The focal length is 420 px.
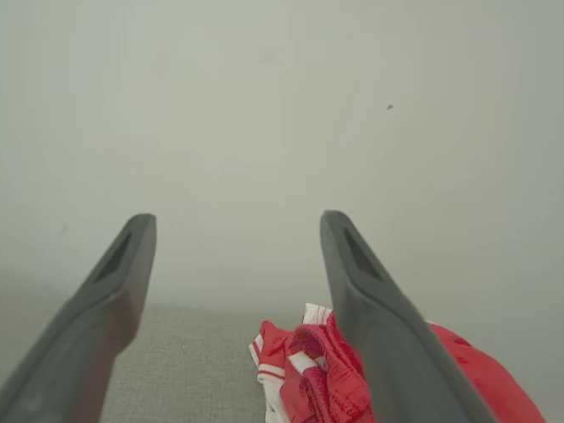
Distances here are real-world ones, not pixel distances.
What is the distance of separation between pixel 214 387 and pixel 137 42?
1.231 feet

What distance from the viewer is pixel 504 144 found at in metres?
0.54

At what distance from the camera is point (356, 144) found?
0.52 metres

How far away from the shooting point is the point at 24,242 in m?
0.52

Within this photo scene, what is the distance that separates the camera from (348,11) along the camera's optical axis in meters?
0.47

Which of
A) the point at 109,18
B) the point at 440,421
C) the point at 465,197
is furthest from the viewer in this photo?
the point at 465,197

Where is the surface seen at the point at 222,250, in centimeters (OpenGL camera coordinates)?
(-8.0, -5.1, -55.4)

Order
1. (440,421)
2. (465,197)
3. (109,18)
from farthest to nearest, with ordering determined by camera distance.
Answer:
1. (465,197)
2. (109,18)
3. (440,421)

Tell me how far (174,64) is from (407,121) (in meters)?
0.29

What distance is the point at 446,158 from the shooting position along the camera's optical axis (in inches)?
21.23

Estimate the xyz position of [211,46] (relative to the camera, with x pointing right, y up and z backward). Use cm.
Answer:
(-8.0, 18.9, -47.1)

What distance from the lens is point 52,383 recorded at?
0.207ft

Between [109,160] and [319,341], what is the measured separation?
355 millimetres

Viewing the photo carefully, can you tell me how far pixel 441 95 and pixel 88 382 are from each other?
526 millimetres

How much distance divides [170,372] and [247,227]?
24.9cm

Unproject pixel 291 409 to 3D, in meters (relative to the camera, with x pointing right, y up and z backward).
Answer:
(0.007, -0.133, -0.280)

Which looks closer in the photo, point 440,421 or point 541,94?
point 440,421

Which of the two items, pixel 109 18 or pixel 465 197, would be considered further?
pixel 465 197

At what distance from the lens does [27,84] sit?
0.46m

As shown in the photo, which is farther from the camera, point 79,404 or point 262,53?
point 262,53

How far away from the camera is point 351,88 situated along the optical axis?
0.50 m

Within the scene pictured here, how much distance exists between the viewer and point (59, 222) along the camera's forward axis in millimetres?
520

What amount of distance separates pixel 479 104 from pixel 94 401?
0.55 metres
